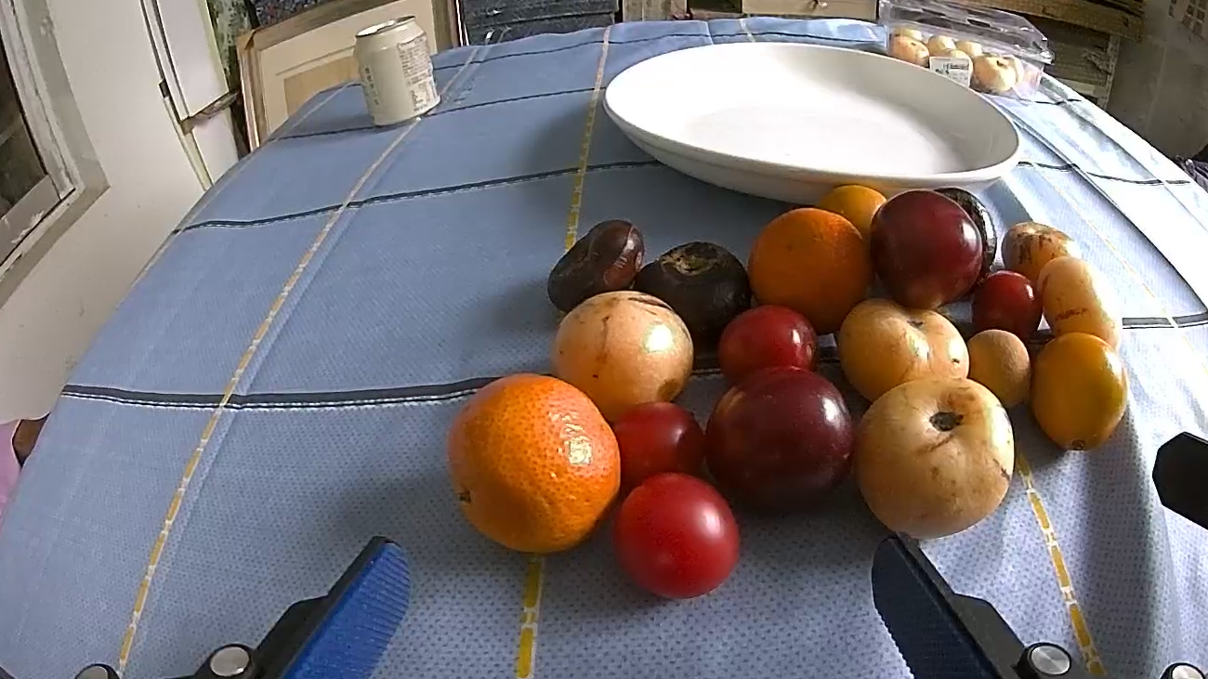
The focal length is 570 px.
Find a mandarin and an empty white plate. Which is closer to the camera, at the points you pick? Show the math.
Mandarin: at (534, 461), depth ≈ 13.0 cm
Empty white plate: at (813, 117), depth ≈ 34.6 cm
Comparison: 13.0 < 34.6
Closer: mandarin
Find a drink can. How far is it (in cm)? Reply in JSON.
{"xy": [397, 71], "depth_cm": 39.2}
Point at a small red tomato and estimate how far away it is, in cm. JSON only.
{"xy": [676, 535], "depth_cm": 13.1}
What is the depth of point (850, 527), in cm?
15.4
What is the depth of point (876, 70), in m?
0.37
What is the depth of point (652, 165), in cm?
31.5
